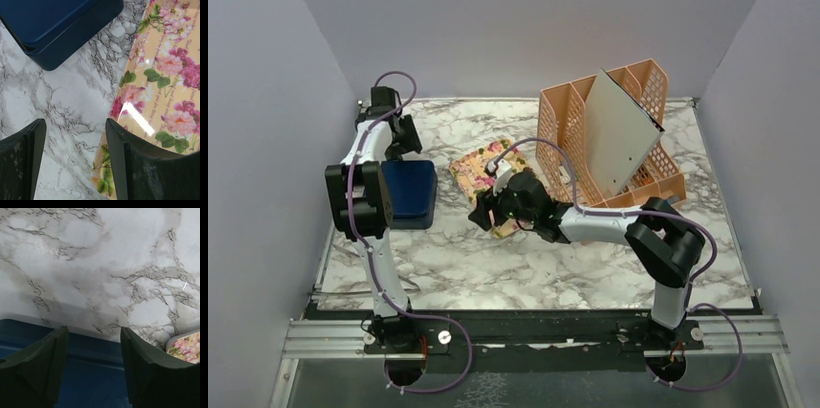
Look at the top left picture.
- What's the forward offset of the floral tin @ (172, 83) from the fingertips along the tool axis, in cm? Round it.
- The floral tin @ (172, 83) is 8cm ahead.
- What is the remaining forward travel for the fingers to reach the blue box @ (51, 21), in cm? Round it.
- Around 15cm to go.
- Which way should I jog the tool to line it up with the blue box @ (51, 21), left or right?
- Left for the blue box @ (51, 21).
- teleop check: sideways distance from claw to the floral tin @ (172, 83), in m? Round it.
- Approximately 0.13m right.
